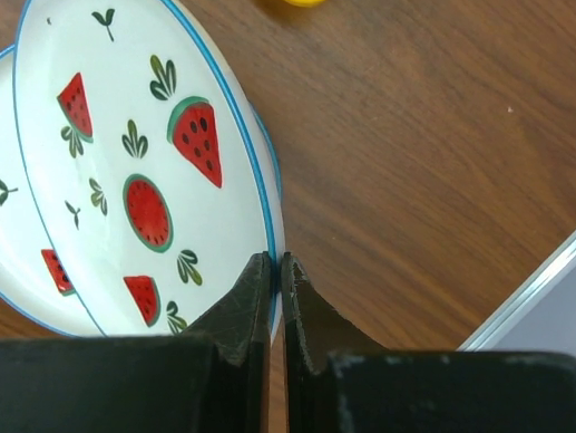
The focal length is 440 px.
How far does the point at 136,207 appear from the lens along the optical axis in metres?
0.219

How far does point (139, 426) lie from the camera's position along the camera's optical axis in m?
0.030

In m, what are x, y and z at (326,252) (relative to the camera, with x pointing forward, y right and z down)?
(0.311, 0.027, 0.025)

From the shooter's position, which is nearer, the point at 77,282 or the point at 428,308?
the point at 77,282

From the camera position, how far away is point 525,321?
0.346m

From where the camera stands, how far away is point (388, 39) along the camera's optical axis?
0.269m

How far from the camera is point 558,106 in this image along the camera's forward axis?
0.289 meters

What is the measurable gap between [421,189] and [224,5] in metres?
0.173

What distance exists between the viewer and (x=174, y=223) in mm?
199

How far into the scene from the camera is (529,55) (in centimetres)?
27.8

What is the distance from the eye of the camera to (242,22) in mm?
261

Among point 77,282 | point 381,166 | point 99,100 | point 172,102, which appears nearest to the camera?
point 172,102

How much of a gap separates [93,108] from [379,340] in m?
0.254

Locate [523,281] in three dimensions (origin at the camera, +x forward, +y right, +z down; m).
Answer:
(0.328, 0.176, 0.049)

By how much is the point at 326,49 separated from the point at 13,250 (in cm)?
24.2

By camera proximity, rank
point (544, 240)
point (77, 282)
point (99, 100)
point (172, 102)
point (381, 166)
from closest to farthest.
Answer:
point (172, 102) → point (99, 100) → point (77, 282) → point (381, 166) → point (544, 240)

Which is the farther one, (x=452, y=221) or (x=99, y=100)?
(x=452, y=221)

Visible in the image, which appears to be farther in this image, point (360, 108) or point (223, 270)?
point (360, 108)

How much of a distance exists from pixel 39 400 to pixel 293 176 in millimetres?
265

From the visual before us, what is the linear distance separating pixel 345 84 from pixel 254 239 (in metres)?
0.155

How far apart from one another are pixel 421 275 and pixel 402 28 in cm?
16.9

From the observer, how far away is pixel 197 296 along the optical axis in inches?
7.95

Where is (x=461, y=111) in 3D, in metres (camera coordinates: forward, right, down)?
(0.286, 0.113, -0.069)
